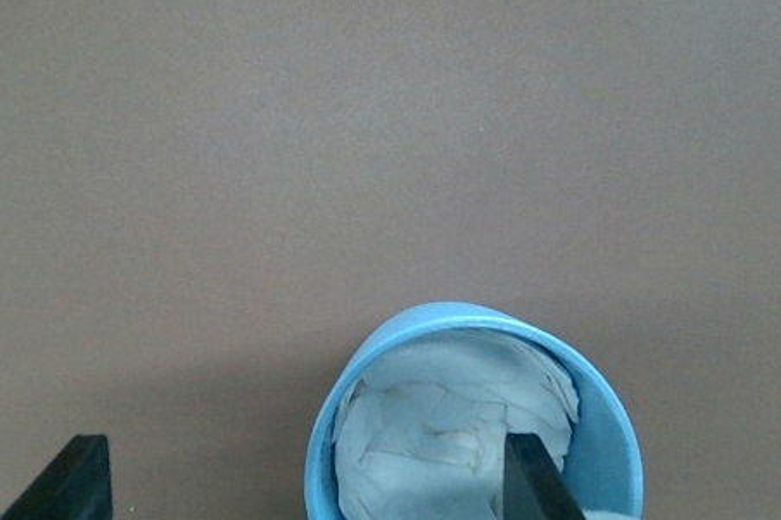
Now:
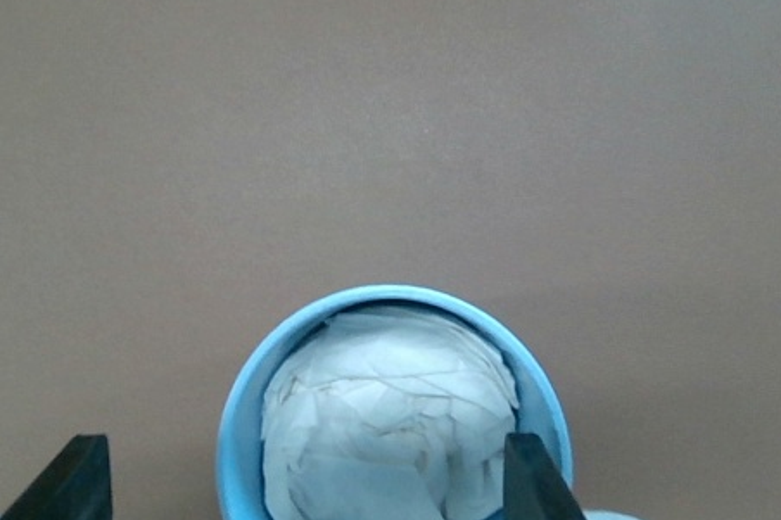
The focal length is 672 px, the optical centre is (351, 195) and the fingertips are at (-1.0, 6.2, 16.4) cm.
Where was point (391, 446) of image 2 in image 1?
[446, 446]
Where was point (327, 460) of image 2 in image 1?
[387, 458]
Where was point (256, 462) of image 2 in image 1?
[329, 462]
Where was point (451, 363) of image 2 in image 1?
[511, 374]
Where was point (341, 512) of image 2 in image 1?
[403, 511]
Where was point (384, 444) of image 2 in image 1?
[440, 444]
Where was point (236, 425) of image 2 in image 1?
[319, 427]
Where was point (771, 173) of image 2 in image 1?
out of view
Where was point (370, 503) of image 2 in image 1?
[429, 502]
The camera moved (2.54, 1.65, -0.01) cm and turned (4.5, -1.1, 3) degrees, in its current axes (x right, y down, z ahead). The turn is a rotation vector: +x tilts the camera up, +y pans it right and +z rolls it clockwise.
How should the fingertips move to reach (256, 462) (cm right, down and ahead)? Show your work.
Match in image 1: (329, 462)
Lens distortion: small
Without the rotation = (329, 462) rotated by (-4.5, 1.1, -3) degrees = (357, 526)
Shift in x = 357 - 256 = 101 px
Pixels from centre = 357 - 351 = 6 px
Depth = (focal length × move right - pixels from centre × move ahead) / shift = (672 × 2.54 - 6 × (-0.01)) / 101 = (1706.88 - (-0.06)) / 101 = 1706.94 / 101 = 16.9 cm
Right of the camera = (x - centre x) × depth / focal length = (256 - 351) × 16.9 / 672 = -2.4 cm
Down from the camera = (y - centre y) × depth / focal length = (462 - 195) × 16.9 / 672 = 6.7 cm
Offset = (right, down, depth) - fingertips = (-2.4, 6.7, 16.9) - (-1.0, 6.2, 16.4) = (-1.4, 0.5, 0.5) cm
Would closing now pinch that exact spot? yes
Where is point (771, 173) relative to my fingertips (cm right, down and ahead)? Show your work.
Match in image 1: out of view, so can't triangulate
Estimated depth ≈ 24.4 cm
Right of the camera ≈ 15.4 cm
Down from the camera ≈ -0.8 cm
Offset = (right, down, depth) - fingertips = (15.4, -0.8, 24.4) - (-1.0, 6.2, 16.4) = (16.4, -7.0, 8.0) cm
Would closing now pinch that exact spot? no
